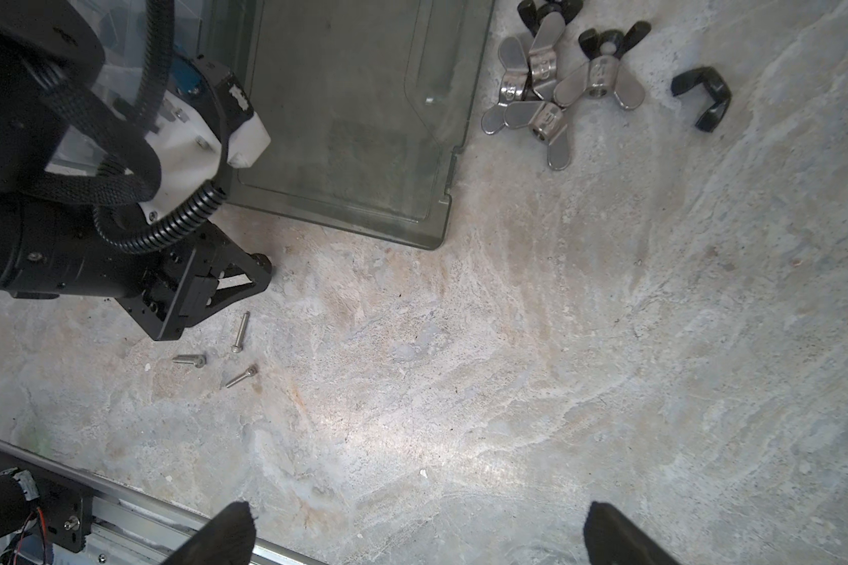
Best lateral move for the gripper to line up with the thin silver screw seen at [198, 360]: left.
Toward the thin silver screw seen at [198, 360], the lid seen at [360, 74] must move in the image in this vertical direction: down.
If the robot picked up the lid seen at [360, 74], it would carry it to the thin silver screw seen at [198, 360] by moving it to the left in the frame.
